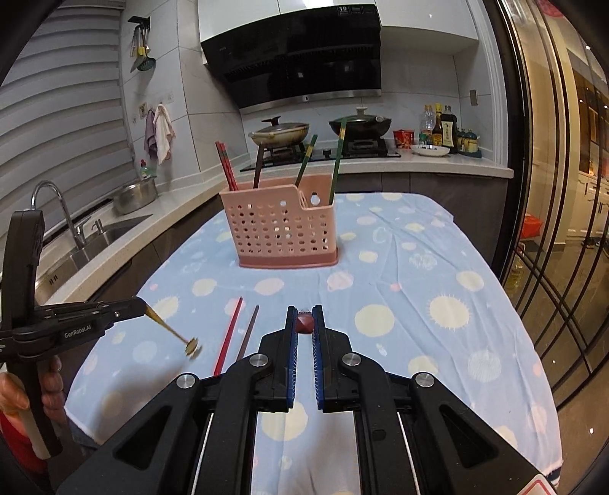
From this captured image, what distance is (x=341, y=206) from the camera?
0.622m

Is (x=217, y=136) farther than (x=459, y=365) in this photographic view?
Yes

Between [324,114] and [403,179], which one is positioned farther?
[324,114]

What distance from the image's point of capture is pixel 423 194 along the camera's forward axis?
2.875 ft

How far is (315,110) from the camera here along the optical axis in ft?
4.134

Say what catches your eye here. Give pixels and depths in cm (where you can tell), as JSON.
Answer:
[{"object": "red chopstick", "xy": [228, 335], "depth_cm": 29.1}, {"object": "gold flower-headed spoon", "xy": [173, 331]}, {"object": "desk", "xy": [419, 305], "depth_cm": 29.2}, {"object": "pink perforated utensil holder", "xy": [280, 232], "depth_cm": 37.9}, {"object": "brown chopstick", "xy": [248, 331], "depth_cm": 29.4}]

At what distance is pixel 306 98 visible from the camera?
3.883ft

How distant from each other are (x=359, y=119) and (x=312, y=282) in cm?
89.7

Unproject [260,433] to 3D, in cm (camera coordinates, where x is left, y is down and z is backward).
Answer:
(4.3, 16.9, -17.4)

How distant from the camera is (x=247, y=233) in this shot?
394 millimetres

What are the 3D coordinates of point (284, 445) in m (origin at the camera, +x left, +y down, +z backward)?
(0.019, 0.172, -0.163)

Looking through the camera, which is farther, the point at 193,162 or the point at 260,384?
the point at 193,162

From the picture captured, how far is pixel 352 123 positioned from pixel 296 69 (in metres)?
0.511

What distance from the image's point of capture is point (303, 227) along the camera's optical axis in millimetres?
370

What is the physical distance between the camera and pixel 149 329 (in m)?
0.308

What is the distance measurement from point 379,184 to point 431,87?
2.938 feet

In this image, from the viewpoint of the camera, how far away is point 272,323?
0.998ft

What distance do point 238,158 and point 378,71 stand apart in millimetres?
991
